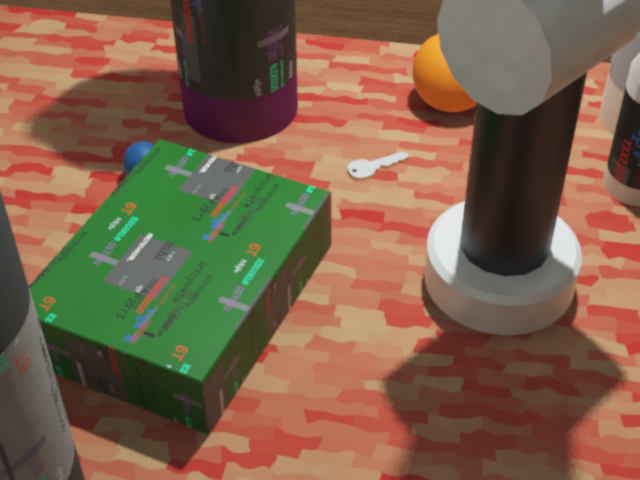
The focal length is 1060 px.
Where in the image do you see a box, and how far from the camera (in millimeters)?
[181, 281], 620 millimeters

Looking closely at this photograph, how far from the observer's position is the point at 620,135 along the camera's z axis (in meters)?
0.712

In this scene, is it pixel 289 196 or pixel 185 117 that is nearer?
pixel 289 196

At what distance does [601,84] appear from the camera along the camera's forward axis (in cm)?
83.6

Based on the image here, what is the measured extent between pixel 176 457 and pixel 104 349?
0.237ft

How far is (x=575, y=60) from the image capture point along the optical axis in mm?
516

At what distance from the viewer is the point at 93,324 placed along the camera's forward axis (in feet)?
1.958

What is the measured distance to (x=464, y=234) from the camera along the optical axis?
0.646 metres

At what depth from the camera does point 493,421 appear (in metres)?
0.608

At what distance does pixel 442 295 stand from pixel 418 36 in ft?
5.700

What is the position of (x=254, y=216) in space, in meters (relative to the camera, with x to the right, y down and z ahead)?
(-0.041, -0.015, 0.659)

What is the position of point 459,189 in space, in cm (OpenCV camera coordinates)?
(9.8, -3.6, 74.9)

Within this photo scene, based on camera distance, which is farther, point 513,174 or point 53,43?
point 53,43

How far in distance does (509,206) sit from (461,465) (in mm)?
147

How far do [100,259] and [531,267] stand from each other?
10.16 inches

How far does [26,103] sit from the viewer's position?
32.40 inches

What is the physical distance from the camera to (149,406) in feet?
2.000

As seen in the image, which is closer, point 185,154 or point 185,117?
point 185,154
